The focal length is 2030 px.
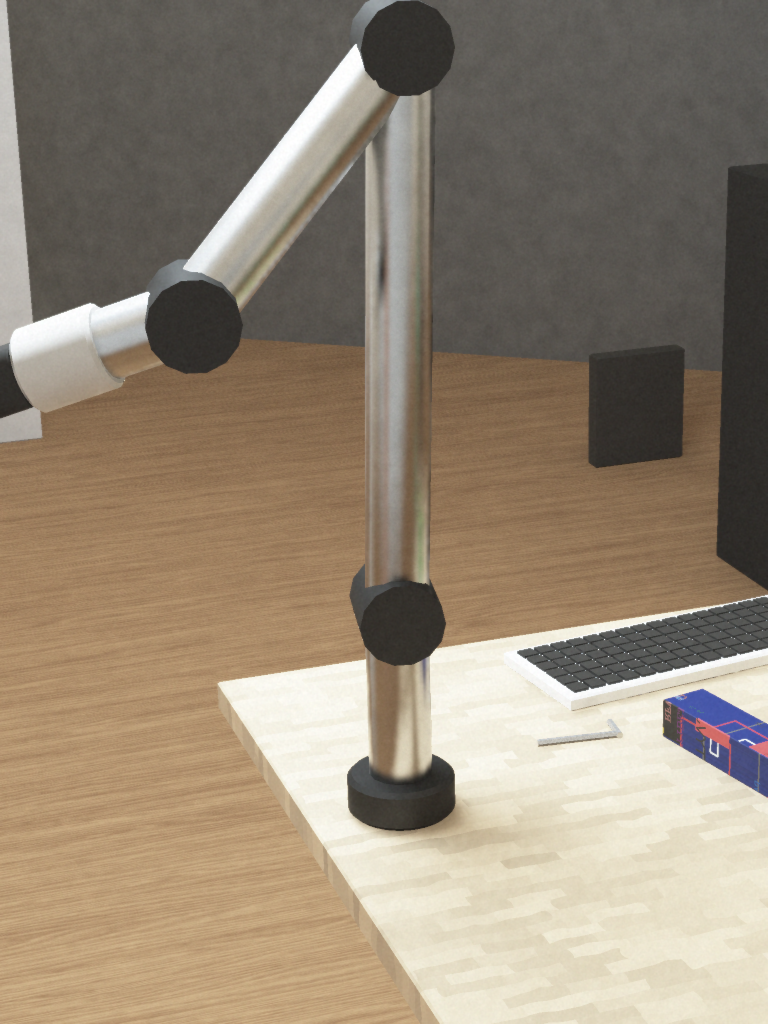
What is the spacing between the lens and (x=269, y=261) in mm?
1497

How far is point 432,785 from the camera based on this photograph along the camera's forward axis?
5.584ft

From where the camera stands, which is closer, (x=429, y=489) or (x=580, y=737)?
(x=429, y=489)

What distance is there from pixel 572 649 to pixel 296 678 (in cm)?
27.6

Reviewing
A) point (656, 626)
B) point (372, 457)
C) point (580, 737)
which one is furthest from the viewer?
point (656, 626)

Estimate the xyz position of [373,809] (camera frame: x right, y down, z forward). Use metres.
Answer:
(-0.009, 0.249, 1.697)

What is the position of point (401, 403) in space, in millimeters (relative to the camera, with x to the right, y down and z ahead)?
(14, -86, 1597)

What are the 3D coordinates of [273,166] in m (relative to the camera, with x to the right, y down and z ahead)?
(-0.082, -0.255, 1.497)

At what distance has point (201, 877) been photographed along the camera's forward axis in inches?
117.40

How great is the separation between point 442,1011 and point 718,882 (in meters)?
0.284

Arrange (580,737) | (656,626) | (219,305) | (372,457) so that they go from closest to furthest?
(219,305), (372,457), (580,737), (656,626)

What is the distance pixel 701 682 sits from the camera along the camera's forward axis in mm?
1975

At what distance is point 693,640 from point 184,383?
371.5 cm

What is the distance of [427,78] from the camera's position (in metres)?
1.507

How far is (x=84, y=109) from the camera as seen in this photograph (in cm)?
602.8

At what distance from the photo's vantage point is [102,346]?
58.79 inches

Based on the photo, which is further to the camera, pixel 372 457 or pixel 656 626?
pixel 656 626

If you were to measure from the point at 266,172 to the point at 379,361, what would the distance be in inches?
7.20

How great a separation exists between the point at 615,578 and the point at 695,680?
2136mm

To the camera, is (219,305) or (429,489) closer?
(219,305)

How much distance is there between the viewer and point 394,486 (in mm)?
1619

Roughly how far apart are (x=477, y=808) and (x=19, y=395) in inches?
21.24

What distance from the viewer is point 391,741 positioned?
5.553 feet
